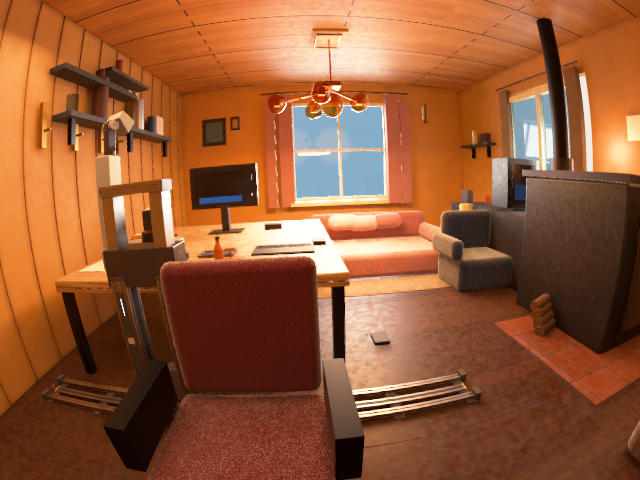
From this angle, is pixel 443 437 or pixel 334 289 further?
pixel 334 289

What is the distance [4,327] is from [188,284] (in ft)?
5.856

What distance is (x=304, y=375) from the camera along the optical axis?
3.421 ft

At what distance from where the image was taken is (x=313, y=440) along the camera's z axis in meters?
0.831

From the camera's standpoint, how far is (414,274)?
389.4 cm

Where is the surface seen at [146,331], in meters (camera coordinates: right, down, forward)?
(-0.849, 0.448, 1.317)

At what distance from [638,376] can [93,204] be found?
481.6 centimetres

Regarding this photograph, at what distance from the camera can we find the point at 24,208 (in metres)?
1.562

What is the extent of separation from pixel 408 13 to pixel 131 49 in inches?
122.19

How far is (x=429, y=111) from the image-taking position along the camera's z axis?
17.366 ft

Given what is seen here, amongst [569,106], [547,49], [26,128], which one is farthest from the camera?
[569,106]

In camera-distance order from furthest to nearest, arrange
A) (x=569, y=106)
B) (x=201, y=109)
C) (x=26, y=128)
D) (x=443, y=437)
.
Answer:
(x=201, y=109)
(x=569, y=106)
(x=26, y=128)
(x=443, y=437)

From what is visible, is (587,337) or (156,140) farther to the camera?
(156,140)

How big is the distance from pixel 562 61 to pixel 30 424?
19.541ft

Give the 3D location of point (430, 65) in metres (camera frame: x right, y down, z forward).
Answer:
(1.664, -2.628, 3.983)

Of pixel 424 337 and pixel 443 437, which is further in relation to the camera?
pixel 424 337

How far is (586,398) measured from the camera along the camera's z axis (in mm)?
1213

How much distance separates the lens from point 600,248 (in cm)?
161.3

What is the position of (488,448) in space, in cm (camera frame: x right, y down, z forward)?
(81.8, 101.3, 111.9)

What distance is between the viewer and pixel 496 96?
4106 millimetres

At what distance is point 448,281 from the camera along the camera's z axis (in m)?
3.326

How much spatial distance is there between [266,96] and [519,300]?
492.9 centimetres

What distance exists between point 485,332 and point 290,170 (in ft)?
13.090
